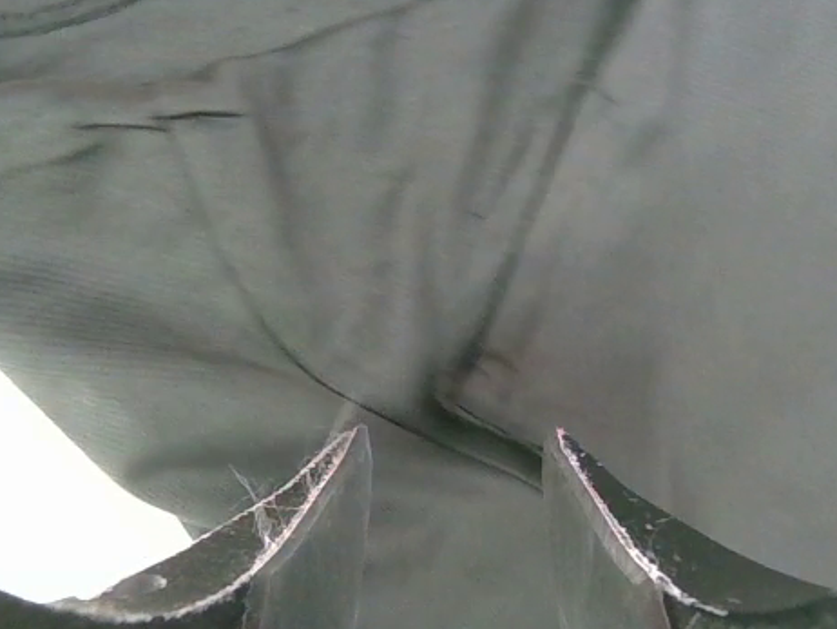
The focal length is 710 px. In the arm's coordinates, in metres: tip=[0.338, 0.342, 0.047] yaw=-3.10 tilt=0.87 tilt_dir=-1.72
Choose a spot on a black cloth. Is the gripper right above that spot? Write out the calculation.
Black cloth: pixel (678, 191)
Where the gripper would land: (429, 436)
Gap right in the picture ≈ 0.069 m
Gap up in the picture ≈ 0.064 m
Picture right, in the arm's axes = (cos(yaw), sin(yaw)) = (cos(-3.10), sin(-3.10)) = (-0.999, -0.042)
Picture up, in the arm's axes = (-sin(yaw), cos(yaw)) = (0.042, -0.999)
Move = gap right × picture right + gap up × picture up = 0.069 × (-0.999, -0.042) + 0.064 × (0.042, -0.999) = (-0.066, -0.067) m
Target = tip + move = (0.338, 0.342) + (-0.066, -0.067) = (0.272, 0.275) m
Length of the move = √((-0.066)² + (-0.067)²) = 0.094 m
Lined up (within 0.02 m)? 0.094 ≥ 0.02, so no
